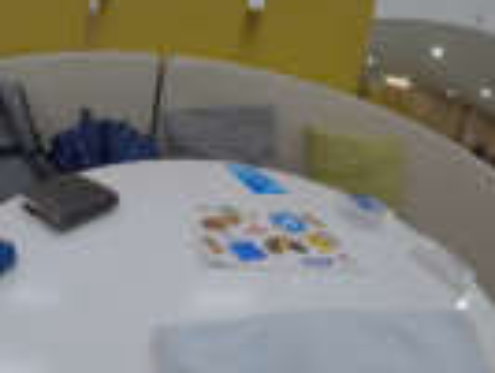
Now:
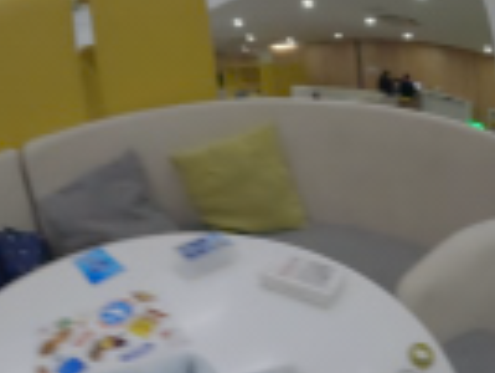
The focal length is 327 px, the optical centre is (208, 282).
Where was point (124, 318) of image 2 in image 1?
[298, 230]
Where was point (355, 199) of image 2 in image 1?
[447, 238]
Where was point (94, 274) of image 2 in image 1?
[254, 184]
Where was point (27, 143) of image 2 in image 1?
[173, 56]
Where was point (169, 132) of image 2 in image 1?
[310, 106]
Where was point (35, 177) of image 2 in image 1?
[169, 89]
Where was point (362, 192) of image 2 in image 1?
[455, 234]
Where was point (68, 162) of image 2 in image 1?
[207, 90]
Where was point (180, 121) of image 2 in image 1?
[324, 101]
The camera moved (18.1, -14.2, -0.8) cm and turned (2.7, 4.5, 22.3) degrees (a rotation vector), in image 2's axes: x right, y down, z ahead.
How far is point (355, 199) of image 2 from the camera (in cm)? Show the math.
In image 1: (447, 238)
Lens distortion: too large to triangulate
Depth by eye ≈ 111.3 cm
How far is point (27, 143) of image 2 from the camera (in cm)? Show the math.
In image 1: (173, 56)
Lens distortion: too large to triangulate
Depth by eye ≈ 104.6 cm
